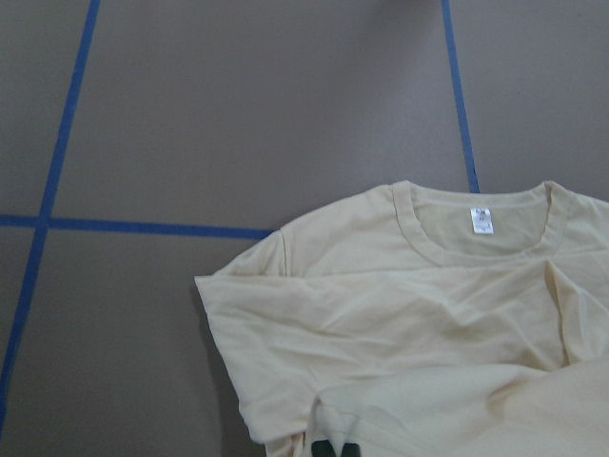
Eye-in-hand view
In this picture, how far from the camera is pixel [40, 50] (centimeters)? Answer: That's 42.6 centimeters.
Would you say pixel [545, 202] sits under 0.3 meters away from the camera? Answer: No.
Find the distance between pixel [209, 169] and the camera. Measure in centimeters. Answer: Maybe 40.7 centimeters.
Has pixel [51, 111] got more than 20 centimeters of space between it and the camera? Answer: Yes.
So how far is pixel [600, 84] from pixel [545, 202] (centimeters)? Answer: roughly 19.0 centimeters
